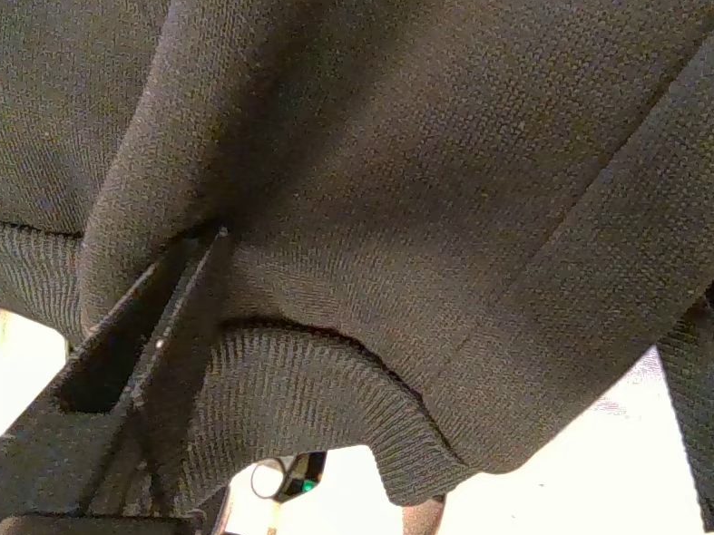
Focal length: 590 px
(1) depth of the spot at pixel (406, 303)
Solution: 12.0 cm.
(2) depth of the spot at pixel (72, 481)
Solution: 6.8 cm.
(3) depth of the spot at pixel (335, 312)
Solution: 13.2 cm.
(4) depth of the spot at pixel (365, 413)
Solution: 13.8 cm.
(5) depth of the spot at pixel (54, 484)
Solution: 6.8 cm.
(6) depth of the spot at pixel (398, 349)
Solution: 12.8 cm.
